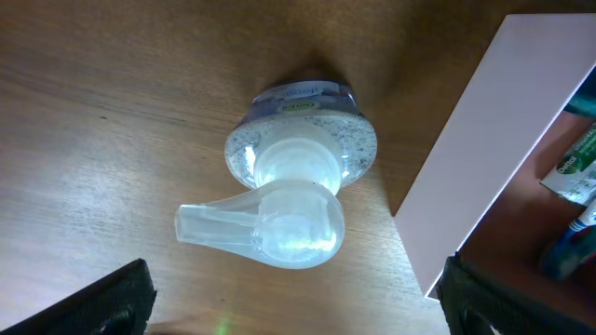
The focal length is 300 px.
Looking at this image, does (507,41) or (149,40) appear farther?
(149,40)

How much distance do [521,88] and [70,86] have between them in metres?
0.335

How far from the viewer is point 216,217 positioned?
0.344ft

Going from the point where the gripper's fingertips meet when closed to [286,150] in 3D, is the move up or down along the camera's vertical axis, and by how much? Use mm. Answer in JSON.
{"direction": "up", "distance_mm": 42}

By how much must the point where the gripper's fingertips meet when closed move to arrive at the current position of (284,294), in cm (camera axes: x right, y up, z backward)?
(-1.6, -11.5, -25.8)

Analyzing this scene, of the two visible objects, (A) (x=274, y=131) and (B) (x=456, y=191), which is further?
(B) (x=456, y=191)

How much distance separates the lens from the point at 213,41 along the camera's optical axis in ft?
0.761

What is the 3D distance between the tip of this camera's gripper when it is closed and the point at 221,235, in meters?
0.030

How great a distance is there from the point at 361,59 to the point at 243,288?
27.8cm

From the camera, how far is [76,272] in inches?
13.92

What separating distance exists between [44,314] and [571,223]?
358mm

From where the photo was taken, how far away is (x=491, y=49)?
0.219m

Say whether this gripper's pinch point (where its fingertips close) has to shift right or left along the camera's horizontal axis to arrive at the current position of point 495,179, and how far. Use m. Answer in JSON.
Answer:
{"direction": "right", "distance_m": 0.117}

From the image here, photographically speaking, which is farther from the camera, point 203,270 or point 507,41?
point 203,270

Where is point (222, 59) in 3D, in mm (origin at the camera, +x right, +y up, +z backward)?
(-60, 86, -237)

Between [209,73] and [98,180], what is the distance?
162 mm

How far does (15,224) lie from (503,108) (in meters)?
0.467

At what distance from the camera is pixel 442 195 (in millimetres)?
228

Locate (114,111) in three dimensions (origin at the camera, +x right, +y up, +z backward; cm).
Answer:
(-16.1, 4.9, -26.1)

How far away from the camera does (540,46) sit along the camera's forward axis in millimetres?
173

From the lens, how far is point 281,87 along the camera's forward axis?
235 millimetres

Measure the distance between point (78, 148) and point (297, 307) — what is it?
288 millimetres

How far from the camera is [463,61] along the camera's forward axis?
9.04 inches

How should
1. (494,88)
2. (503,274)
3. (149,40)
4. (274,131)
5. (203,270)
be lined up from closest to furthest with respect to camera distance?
(274,131) → (494,88) → (149,40) → (503,274) → (203,270)

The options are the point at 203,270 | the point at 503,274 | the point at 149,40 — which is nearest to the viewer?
the point at 149,40

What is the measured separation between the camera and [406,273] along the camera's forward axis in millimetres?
330

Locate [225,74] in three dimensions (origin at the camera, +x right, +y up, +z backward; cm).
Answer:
(-5.9, 7.5, -24.3)
